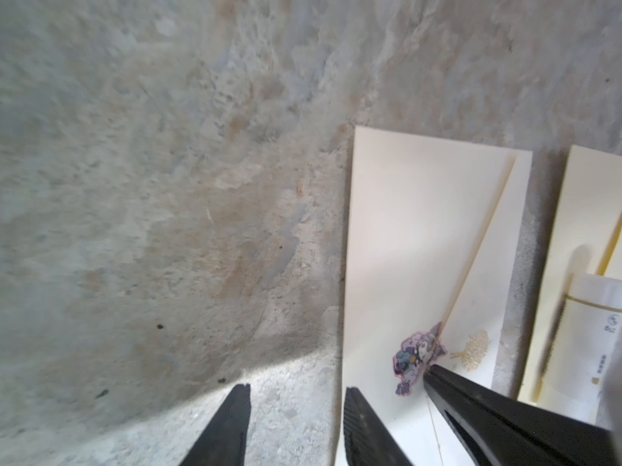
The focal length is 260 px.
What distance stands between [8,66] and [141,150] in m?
0.034

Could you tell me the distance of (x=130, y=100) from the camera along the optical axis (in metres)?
0.078

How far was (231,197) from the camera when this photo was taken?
0.092 meters

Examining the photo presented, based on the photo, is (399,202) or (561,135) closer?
(399,202)

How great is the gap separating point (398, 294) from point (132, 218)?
113mm

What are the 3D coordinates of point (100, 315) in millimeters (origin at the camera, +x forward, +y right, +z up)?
(80, -69, -25)

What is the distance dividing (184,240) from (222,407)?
0.051 meters

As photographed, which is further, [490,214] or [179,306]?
[490,214]

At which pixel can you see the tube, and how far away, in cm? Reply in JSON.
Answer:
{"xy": [579, 342], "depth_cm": 16.5}

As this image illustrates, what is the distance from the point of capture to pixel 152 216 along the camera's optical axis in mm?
83

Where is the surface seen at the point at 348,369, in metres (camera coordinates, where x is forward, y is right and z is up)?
(0.120, 0.017, -0.060)

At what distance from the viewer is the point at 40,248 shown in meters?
0.073

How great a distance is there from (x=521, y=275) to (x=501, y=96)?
0.095 metres

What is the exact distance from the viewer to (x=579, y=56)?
152mm

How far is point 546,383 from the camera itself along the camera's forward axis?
0.581 feet

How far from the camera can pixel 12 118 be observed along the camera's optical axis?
6.8cm

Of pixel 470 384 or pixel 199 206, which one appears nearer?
pixel 199 206

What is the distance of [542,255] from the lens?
165 millimetres
